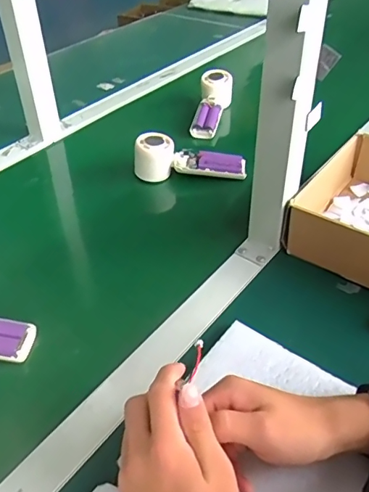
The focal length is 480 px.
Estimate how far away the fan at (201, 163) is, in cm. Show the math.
Opposite edges: (133, 164), (244, 159)
Actual size ≈ 16.5 cm
Size in pixels = √((244 − 133)² + (164 − 159)²) = 111 px
Depth = focal length × actual size / size in pixels = 480 × 16.5 / 111 = 71.4 cm
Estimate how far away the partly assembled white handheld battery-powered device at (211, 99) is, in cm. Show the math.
Opposite edges: (220, 69), (204, 139)
Actual size ≈ 12.9 cm
Size in pixels = √((220 − 204)² + (139 − 69)²) = 72 px
Depth = focal length × actual size / size in pixels = 480 × 12.9 / 72 = 86.0 cm
